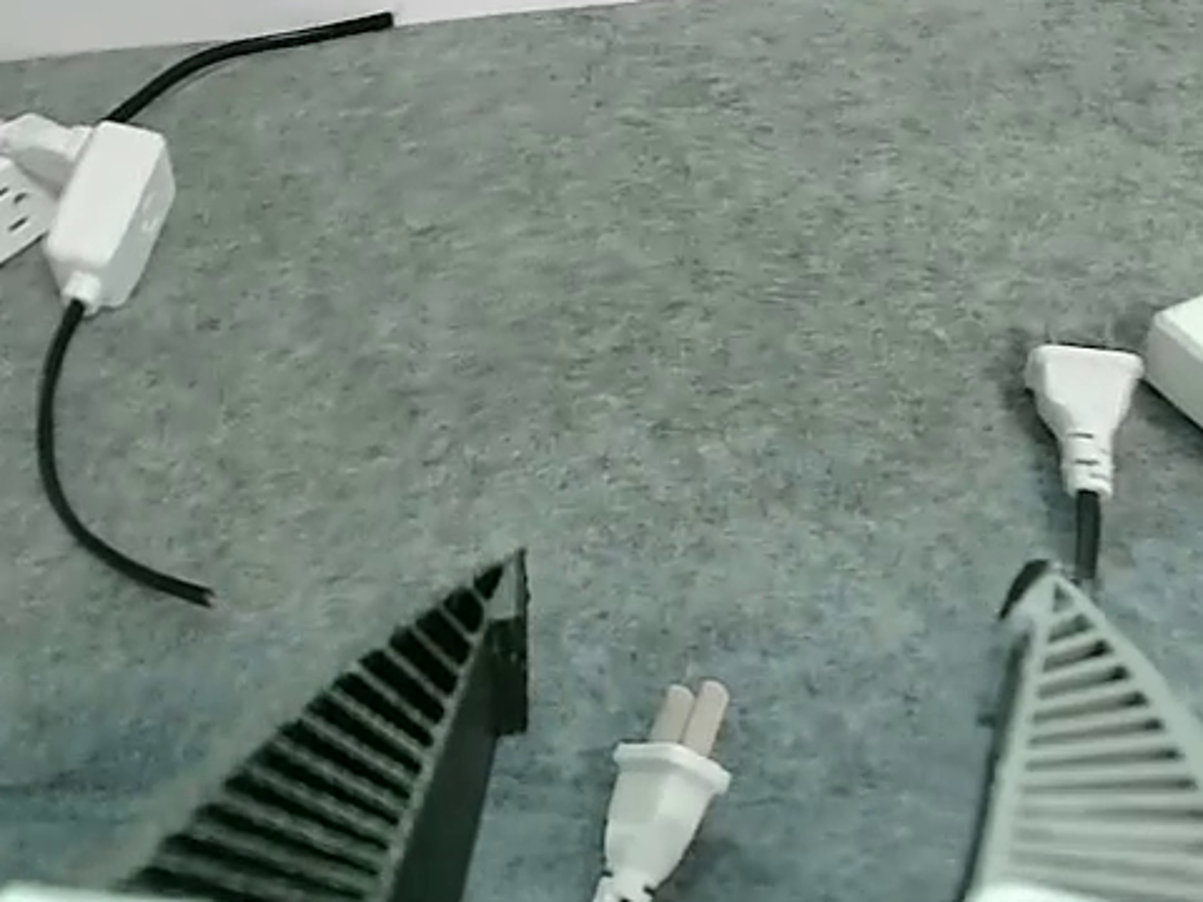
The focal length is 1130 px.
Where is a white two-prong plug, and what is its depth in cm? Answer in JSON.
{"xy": [670, 780], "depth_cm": 20.5}
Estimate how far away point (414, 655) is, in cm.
11.0
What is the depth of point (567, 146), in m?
0.358
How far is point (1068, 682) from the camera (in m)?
0.098
